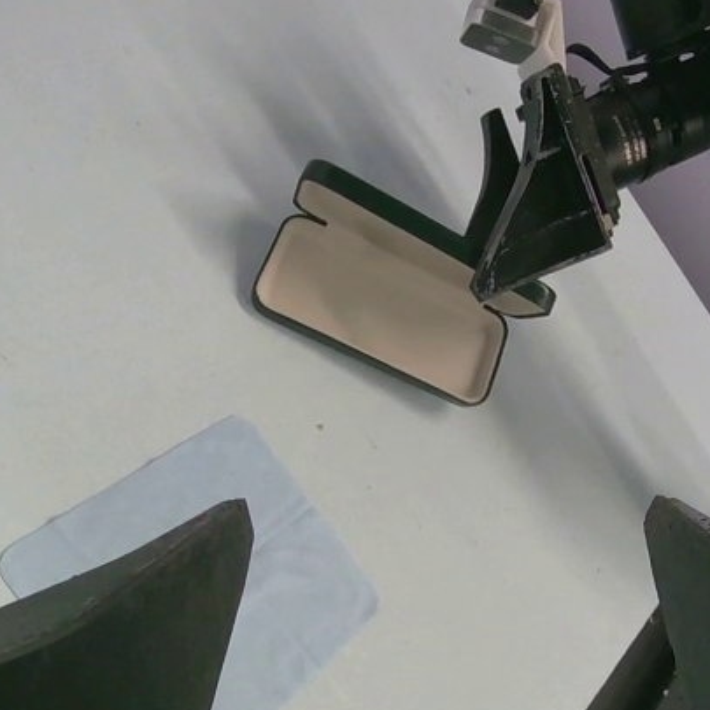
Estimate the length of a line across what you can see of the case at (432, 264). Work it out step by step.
Actual size ≈ 17.2 cm
Edges: (295, 202), (542, 315)
Apparent size = √((542 − 295)² + (315 − 202)²) = 272 px
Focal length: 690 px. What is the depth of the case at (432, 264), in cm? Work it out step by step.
Depth = focal length × actual size ÷ apparent size = 690 × 17.2 ÷ 272 = 43.6 cm
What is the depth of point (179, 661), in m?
0.111
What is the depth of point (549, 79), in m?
0.357
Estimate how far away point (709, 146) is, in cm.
39.7
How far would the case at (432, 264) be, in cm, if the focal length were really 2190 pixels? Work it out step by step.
Depth = focal length × actual size ÷ apparent size = 2190 × 17.2 ÷ 272 = 138.5 cm
